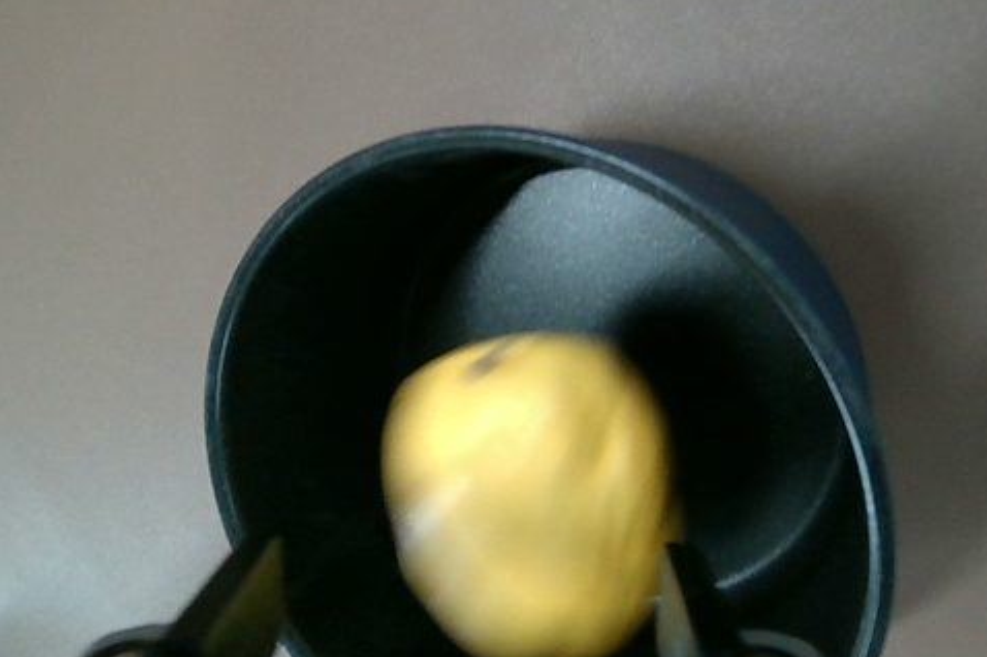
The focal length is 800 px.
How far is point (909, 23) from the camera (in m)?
0.21
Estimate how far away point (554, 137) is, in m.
0.16
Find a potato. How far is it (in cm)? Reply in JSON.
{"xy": [525, 494], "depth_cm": 17.5}
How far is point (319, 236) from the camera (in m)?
0.21
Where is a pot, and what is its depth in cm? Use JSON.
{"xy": [255, 321], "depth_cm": 21.2}
